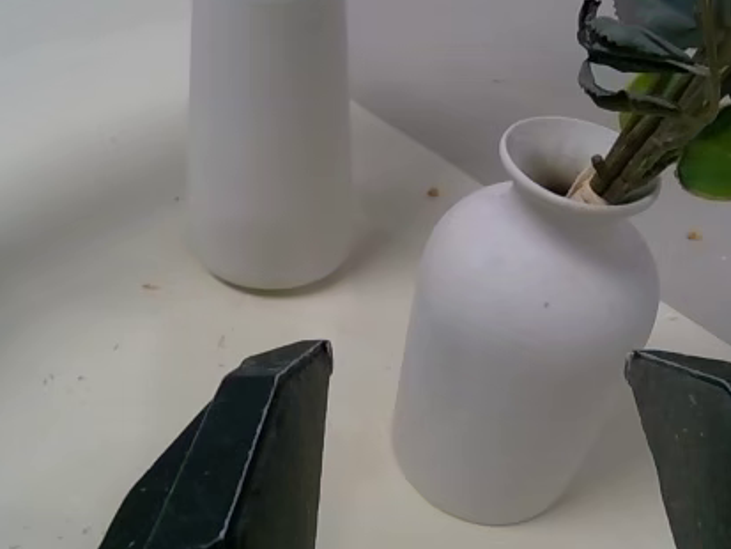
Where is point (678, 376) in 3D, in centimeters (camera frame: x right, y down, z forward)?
(4.1, 1.3, 8.7)

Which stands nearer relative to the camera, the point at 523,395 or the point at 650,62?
the point at 650,62

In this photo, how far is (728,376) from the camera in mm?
78

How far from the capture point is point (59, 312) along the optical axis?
1.062 feet

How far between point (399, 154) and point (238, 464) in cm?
38.0

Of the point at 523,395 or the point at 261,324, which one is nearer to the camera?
the point at 523,395

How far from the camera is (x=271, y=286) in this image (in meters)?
0.329

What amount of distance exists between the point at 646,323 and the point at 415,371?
0.077 meters

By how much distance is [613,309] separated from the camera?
19.7cm

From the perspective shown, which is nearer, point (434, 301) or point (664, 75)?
point (664, 75)

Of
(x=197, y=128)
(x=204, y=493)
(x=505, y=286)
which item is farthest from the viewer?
(x=197, y=128)

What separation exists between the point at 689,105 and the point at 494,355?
8.7 cm

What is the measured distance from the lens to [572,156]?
0.693ft

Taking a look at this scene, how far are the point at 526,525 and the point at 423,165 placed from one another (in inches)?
9.28

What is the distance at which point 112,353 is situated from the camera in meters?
0.309

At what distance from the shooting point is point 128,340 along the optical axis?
31.5 centimetres

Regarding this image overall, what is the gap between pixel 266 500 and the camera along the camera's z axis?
6.7 centimetres

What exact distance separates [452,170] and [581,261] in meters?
0.244

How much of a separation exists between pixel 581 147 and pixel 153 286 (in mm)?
216

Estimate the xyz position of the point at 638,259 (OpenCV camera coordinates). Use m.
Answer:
(0.081, -0.005, 0.203)

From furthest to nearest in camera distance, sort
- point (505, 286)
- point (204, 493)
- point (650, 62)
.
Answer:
point (505, 286) > point (650, 62) > point (204, 493)

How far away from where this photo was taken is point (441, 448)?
0.236m

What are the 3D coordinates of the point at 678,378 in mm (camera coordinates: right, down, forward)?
(41, 13, 87)
